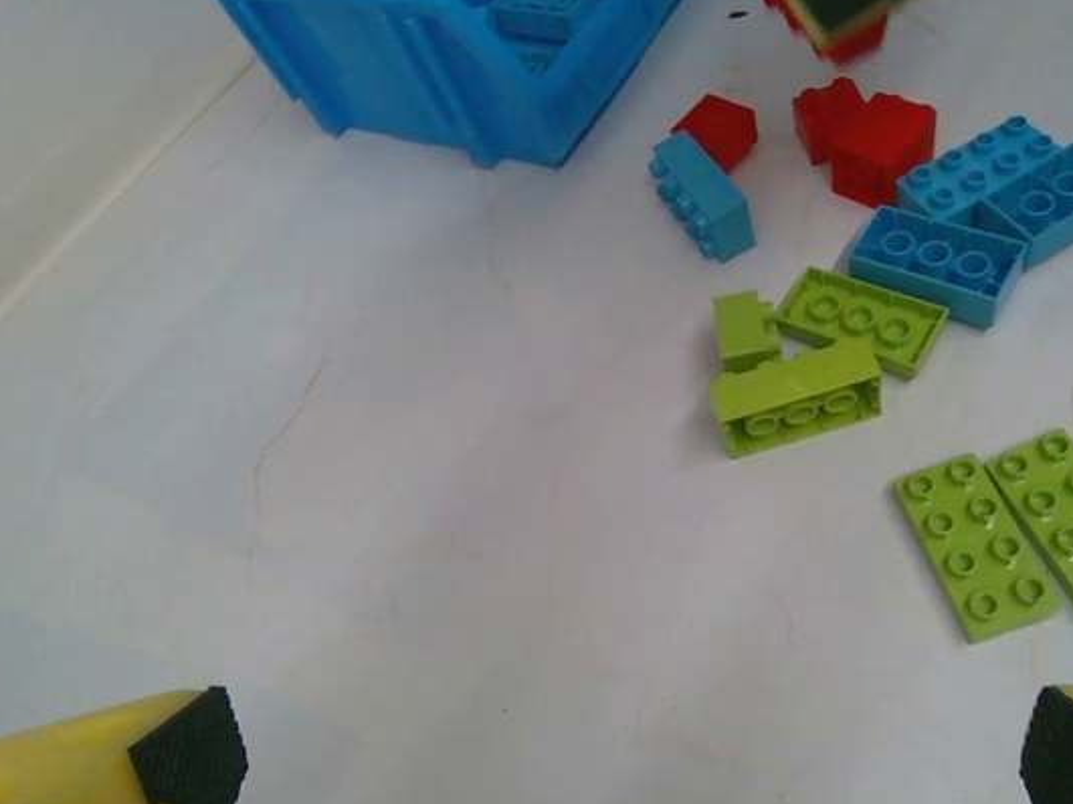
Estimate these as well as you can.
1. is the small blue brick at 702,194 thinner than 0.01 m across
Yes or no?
No.
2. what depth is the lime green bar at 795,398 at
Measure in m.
0.302 m.
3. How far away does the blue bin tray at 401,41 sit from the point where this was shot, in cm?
39.7 cm.
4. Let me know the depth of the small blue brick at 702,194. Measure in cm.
36.9 cm.
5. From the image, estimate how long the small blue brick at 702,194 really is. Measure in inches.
2.7 in.
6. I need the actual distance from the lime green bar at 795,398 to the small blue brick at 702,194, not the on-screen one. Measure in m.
0.122 m.
